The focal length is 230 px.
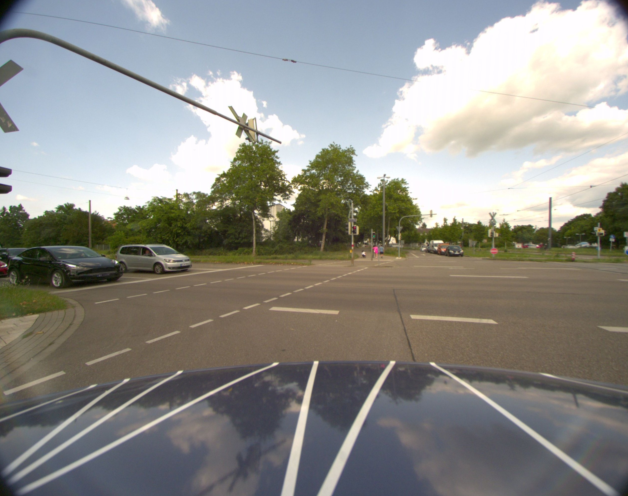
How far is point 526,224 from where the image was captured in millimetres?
74516

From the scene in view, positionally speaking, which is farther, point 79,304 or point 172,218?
point 172,218

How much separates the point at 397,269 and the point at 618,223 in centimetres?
5007

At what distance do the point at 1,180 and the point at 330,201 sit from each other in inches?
896

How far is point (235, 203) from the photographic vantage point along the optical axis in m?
32.9

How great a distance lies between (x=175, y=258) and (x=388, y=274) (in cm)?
1165

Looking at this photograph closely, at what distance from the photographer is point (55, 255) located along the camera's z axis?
10491 mm

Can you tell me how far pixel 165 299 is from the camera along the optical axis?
23.3ft

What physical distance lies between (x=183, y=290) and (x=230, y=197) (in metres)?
28.5

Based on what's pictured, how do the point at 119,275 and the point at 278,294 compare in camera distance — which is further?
the point at 119,275

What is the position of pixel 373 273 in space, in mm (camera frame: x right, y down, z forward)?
(3325, 1404, 12661)

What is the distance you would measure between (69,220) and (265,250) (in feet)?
165

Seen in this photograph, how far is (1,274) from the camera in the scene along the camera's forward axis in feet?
38.7

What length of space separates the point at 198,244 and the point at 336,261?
28.2 meters

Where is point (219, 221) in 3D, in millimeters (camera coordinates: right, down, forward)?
(-12663, -3534, 30708)

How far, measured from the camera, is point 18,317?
5350 mm

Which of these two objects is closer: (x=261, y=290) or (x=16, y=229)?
(x=261, y=290)

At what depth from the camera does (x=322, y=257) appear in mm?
24648

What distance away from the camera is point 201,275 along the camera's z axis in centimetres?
1242

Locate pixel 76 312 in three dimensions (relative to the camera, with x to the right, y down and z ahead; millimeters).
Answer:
(-6179, 1678, 5976)

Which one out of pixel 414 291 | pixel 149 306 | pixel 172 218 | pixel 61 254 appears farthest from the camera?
pixel 172 218

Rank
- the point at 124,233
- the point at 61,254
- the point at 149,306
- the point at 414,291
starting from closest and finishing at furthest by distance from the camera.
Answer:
1. the point at 149,306
2. the point at 414,291
3. the point at 61,254
4. the point at 124,233

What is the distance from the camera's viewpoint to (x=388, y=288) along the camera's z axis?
820 cm
